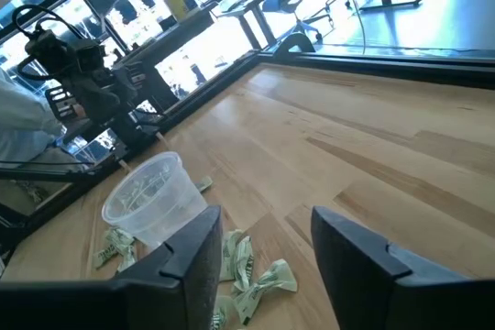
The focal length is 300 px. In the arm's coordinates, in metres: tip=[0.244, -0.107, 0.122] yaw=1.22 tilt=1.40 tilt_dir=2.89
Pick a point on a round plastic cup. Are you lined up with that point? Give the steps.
Round plastic cup: at (160, 202)
Spot straight below the gripper: below the image
Gap right in the image: about -0.126 m
Gap up in the image: about 0.139 m
Image right, in the arm's axes = (cos(yaw), sin(yaw)) = (cos(1.22), sin(1.22)) = (0.344, 0.939)
Image up, in the arm's axes = (-sin(yaw), cos(yaw)) = (-0.939, 0.344)
Move = gap right * image right + gap up * image up = -0.126 * (0.344, 0.939) + 0.139 * (-0.939, 0.344) = (-0.174, -0.070) m
Target = tip + move = (0.244, -0.107) + (-0.174, -0.070) = (0.070, -0.177) m
Distance to move = sqrt((-0.174)^2 + (-0.070)^2) = 0.188 m
Lined up (within 0.02 m)? 0.188 >= 0.02, so no
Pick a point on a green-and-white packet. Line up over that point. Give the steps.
Green-and-white packet: at (279, 279)
Spot straight below the gripper: below the image
Gap right in the image: about -0.048 m
Gap up in the image: about 0.073 m
Image right, in the arm's axes = (cos(yaw), sin(yaw)) = (cos(1.22), sin(1.22)) = (0.344, 0.939)
Image up, in the arm's axes = (-sin(yaw), cos(yaw)) = (-0.939, 0.344)
Move = gap right * image right + gap up * image up = -0.048 * (0.344, 0.939) + 0.073 * (-0.939, 0.344) = (-0.085, -0.020) m
Target = tip + move = (0.244, -0.107) + (-0.085, -0.020) = (0.159, -0.127) m
Distance to move = sqrt((-0.085)^2 + (-0.020)^2) = 0.087 m
Lined up already (within 0.02 m)? 0.087 >= 0.02, so no
